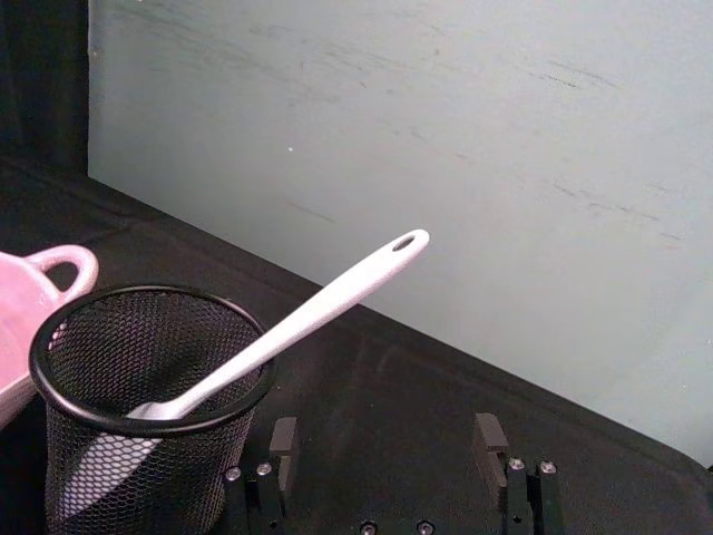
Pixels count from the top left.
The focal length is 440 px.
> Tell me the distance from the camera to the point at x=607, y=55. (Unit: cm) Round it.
About 56cm.
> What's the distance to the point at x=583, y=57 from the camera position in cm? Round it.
Estimated at 57cm.
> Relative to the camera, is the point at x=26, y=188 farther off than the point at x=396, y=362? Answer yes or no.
yes
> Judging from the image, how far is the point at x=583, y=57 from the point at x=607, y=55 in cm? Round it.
Just about 3cm.
